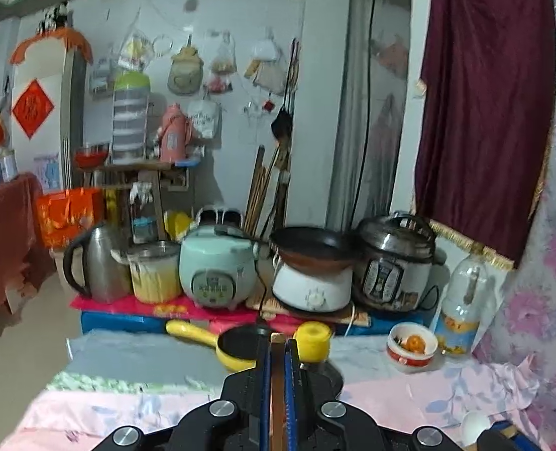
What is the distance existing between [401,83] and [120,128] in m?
1.994

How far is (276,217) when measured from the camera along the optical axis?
225.8 centimetres

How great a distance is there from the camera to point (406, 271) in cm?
78.4

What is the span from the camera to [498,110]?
608 millimetres

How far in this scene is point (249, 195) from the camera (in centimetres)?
230.2

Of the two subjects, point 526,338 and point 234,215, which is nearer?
point 526,338

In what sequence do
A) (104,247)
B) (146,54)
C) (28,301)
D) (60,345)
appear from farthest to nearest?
(146,54)
(28,301)
(60,345)
(104,247)

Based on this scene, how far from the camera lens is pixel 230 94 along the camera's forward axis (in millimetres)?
2076

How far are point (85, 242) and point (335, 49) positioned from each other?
6.331ft

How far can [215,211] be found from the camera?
219.8 centimetres

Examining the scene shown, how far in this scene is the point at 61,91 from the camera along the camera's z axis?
157.3 cm

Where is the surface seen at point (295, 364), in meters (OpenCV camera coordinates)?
(0.006, 0.047, 0.097)

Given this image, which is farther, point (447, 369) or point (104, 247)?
point (104, 247)

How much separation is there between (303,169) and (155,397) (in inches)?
73.38

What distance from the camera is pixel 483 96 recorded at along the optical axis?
66.9 centimetres

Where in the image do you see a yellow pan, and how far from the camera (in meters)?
[236,344], 0.617 meters

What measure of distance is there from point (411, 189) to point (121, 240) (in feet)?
3.247

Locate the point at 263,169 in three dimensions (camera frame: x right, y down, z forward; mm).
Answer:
(-102, -412, 2252)
